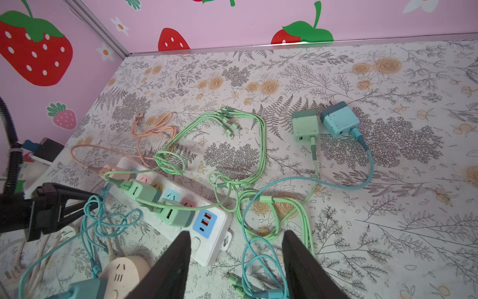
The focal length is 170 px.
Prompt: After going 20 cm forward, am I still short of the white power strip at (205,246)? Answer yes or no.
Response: No

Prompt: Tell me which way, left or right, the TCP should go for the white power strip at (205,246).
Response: Left

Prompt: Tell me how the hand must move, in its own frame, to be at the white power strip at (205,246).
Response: Left: 4.5 cm, down: 15.3 cm, forward: 10.0 cm

